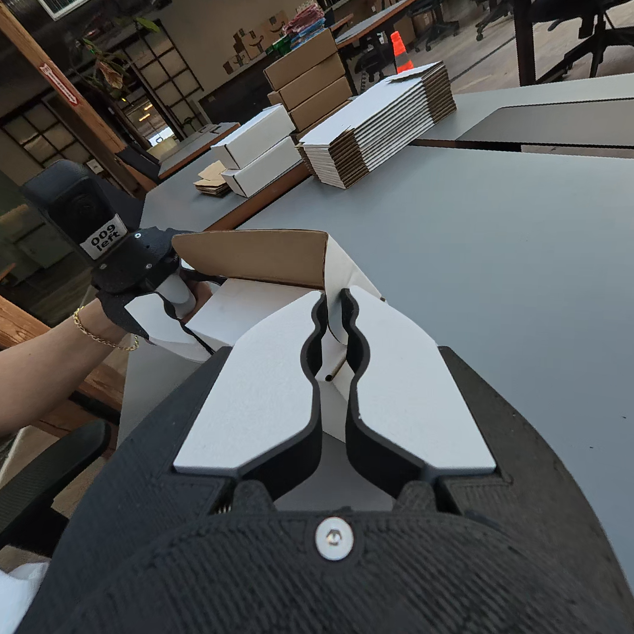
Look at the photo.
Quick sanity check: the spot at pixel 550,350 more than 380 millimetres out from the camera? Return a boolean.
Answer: False
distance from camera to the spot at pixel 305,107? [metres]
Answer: 0.70
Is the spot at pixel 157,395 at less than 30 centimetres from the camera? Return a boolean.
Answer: False
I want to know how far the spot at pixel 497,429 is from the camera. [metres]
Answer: 0.07
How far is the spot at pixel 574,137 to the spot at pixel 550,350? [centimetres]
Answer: 30
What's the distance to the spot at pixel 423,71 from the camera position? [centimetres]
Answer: 53
